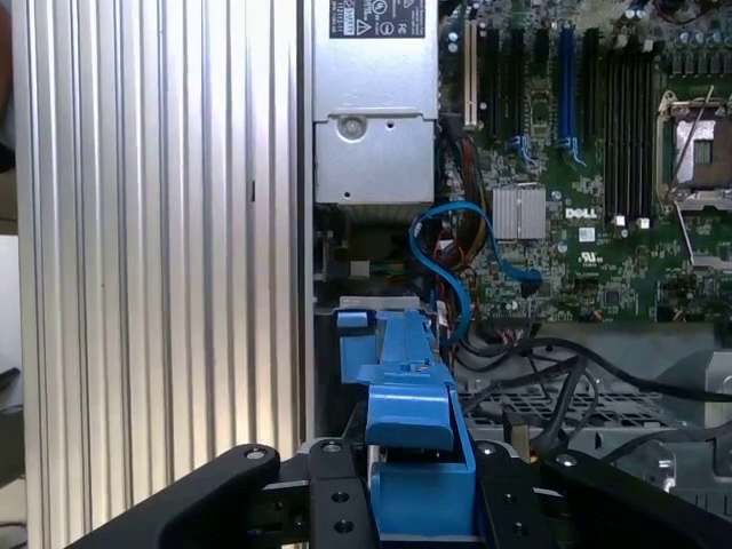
**Question:** how far apart the blue carrier seen at (412, 424) and the power supply seen at (372, 127)
**Answer:** 6.9 inches

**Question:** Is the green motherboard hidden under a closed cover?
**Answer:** No, the motherboard is exposed.

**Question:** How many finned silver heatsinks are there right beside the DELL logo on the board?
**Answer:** There is one finned silver heatsink beside the logo.

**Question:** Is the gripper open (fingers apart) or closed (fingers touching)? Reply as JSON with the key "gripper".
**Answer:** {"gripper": "open"}

